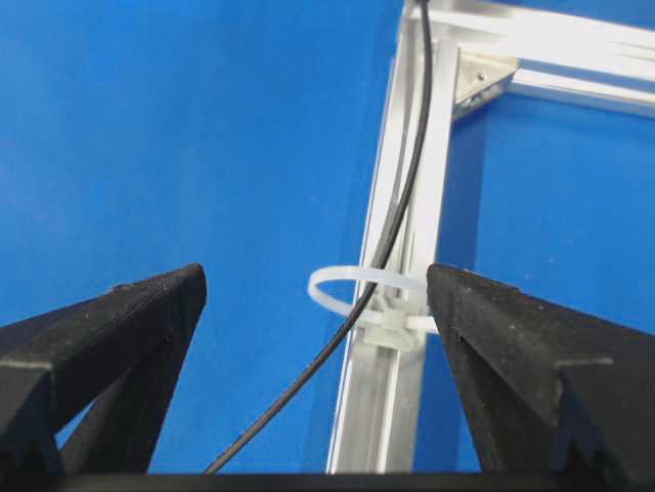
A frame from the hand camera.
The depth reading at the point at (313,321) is 288 millimeters.
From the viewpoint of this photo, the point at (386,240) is 271 millimeters away.
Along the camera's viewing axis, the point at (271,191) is 312 millimeters out.
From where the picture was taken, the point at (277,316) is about 288 millimeters away.
